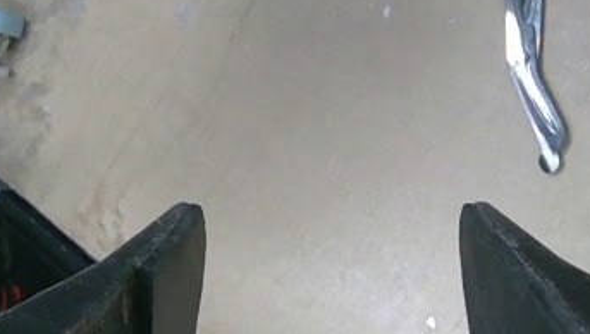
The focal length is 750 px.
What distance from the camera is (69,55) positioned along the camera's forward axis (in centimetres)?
55.3

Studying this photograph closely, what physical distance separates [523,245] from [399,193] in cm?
28.0

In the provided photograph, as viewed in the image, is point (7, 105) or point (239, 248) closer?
point (239, 248)

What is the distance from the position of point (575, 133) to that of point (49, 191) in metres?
0.381

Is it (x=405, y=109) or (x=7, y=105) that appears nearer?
(x=405, y=109)

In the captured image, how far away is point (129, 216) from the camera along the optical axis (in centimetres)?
50.8

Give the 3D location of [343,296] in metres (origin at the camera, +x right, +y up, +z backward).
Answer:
(0.027, -0.071, -0.410)

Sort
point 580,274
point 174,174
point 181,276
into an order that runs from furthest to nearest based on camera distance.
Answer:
point 174,174 > point 181,276 > point 580,274

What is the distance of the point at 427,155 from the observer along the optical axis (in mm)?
384

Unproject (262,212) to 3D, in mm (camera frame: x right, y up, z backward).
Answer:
(-18, -27, -444)

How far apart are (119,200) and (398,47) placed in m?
0.227

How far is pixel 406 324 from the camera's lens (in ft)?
1.268

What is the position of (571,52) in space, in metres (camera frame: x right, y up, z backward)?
(0.131, 0.054, -0.343)

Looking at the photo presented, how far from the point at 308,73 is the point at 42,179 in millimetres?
244

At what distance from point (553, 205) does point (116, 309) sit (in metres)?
0.290

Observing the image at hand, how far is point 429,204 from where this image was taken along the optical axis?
1.254ft

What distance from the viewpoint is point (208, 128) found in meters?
0.471

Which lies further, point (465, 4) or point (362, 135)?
point (362, 135)

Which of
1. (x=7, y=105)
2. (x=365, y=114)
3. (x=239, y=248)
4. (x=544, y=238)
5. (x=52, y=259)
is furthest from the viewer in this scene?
(x=7, y=105)

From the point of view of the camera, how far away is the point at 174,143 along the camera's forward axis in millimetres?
488

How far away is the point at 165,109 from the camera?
494 mm

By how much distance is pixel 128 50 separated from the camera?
0.517 metres

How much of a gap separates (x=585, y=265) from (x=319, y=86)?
17.4cm
